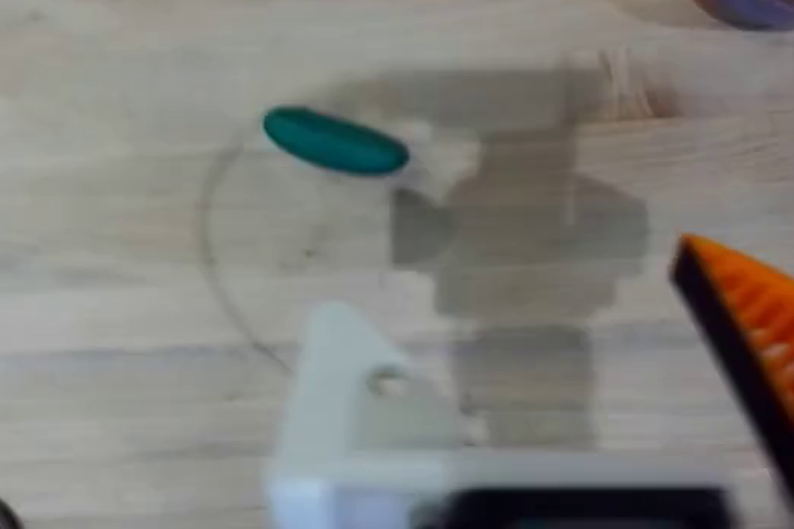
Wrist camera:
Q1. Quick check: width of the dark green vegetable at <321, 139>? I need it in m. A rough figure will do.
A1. 0.03

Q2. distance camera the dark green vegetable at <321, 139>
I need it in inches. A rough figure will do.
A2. 13

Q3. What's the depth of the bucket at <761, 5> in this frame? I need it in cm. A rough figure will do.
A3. 31

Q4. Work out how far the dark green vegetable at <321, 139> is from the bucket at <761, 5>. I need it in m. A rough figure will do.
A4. 0.26

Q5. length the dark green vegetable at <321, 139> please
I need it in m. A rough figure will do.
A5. 0.09

